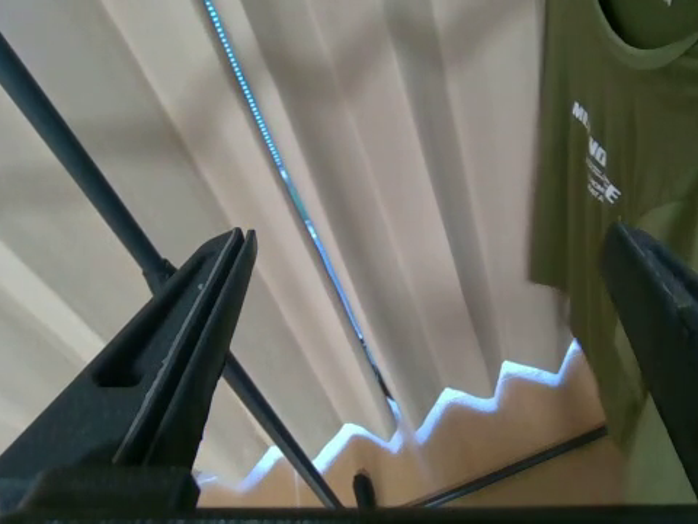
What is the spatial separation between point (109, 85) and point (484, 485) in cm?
98.9

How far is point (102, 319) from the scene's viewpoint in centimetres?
72.1

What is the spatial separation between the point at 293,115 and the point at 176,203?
7.74 inches

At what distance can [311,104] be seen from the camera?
0.565m

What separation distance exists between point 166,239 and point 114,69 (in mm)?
226

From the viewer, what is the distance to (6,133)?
52.8cm

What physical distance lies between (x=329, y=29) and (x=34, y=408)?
2.553ft

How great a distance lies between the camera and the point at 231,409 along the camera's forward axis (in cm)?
92.4

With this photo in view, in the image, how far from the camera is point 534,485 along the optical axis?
3.148 ft

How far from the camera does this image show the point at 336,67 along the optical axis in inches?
21.25

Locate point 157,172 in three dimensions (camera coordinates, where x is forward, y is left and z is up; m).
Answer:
(0.606, 0.235, 0.111)

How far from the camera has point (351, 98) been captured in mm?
564

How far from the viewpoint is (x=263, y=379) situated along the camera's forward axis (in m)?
0.895

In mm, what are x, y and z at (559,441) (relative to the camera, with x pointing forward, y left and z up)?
(1001, -466, -398)

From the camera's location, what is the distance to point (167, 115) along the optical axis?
551mm

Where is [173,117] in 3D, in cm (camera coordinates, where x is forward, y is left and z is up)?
(55.2, 19.7, 16.4)

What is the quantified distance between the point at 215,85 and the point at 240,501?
1.004 m

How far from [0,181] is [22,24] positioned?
0.174 metres
